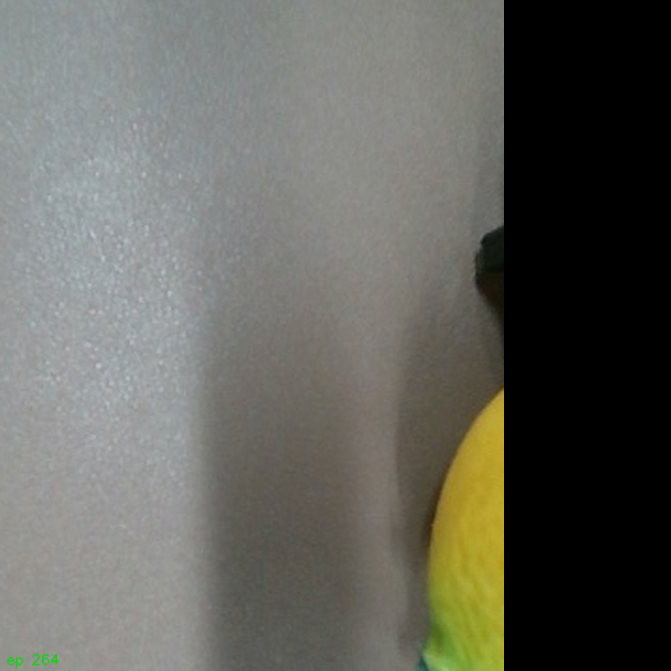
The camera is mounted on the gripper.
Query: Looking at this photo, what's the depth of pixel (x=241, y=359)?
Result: around 0.147 m
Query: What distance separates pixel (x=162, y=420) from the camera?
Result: around 0.145 m
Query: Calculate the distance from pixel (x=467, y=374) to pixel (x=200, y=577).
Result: around 0.069 m
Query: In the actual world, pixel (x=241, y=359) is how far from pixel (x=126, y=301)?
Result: around 0.026 m
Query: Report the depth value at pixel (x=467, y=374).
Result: around 0.151 m
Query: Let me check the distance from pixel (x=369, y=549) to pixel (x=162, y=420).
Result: around 0.050 m
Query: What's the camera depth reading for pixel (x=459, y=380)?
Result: around 0.151 m
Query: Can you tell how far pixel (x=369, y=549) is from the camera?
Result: around 0.145 m
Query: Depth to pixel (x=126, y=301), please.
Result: around 0.147 m
